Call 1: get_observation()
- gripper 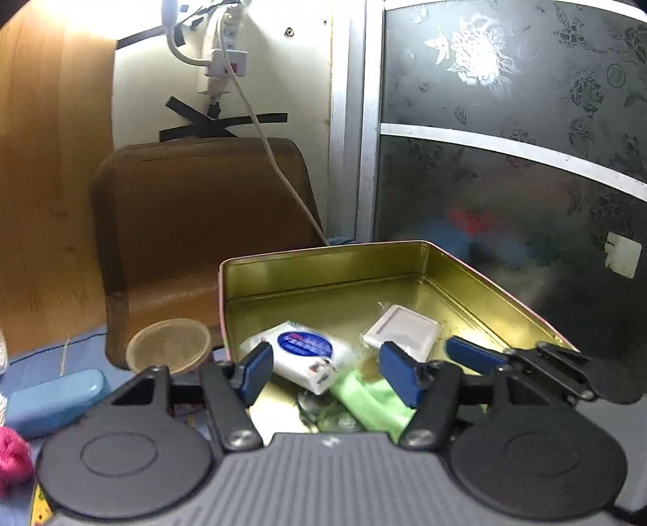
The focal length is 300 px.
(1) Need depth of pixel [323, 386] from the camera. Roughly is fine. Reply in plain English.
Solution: The picture puts pixel [323, 386] at a depth of 24 cm.
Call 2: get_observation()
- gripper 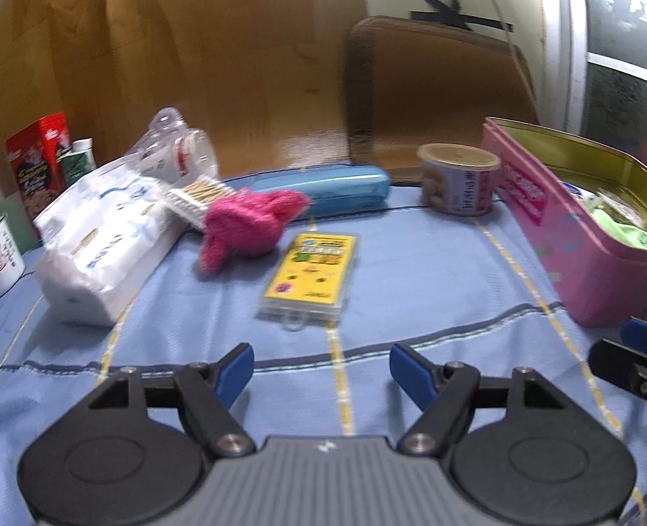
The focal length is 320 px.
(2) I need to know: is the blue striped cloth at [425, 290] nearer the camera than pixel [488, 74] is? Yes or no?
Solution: yes
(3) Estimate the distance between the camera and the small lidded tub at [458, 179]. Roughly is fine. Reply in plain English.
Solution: The depth of the small lidded tub at [458, 179] is 27 cm.
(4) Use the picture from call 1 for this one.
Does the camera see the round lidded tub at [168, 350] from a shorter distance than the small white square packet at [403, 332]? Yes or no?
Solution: yes
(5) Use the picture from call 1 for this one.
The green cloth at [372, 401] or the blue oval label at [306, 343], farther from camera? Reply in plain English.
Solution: Between the green cloth at [372, 401] and the blue oval label at [306, 343], the greater distance from the camera belongs to the blue oval label.
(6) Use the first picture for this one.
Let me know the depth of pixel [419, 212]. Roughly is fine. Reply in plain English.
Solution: Pixel [419, 212] appears at a camera distance of 53 cm.
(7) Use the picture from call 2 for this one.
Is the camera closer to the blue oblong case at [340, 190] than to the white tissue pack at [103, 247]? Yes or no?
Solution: no
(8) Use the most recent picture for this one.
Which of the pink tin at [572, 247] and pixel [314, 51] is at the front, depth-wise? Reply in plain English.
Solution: Measured from the camera, the closer of the pink tin at [572, 247] and pixel [314, 51] is the pink tin at [572, 247].
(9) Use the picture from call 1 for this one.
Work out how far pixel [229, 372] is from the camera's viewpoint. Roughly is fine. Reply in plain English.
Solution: The range from the camera to pixel [229, 372] is 10 cm.
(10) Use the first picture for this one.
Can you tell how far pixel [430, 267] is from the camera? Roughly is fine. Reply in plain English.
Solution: The camera sees pixel [430, 267] at a depth of 44 cm.
